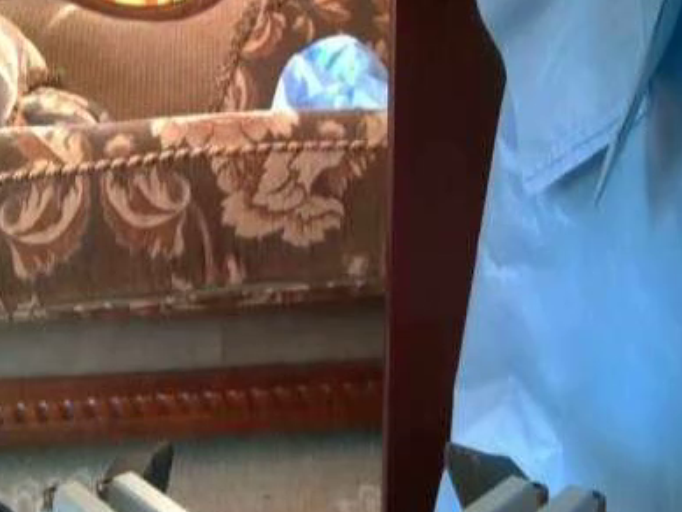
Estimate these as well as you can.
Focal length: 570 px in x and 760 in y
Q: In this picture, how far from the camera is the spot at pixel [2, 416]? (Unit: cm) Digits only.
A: 88.0
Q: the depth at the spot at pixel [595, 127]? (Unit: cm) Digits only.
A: 22.8
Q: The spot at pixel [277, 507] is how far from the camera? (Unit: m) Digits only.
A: 0.908
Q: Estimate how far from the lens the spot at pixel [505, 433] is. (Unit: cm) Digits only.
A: 29.2
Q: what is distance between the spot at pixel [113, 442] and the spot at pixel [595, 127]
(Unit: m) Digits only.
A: 0.998
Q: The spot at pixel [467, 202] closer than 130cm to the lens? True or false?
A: true
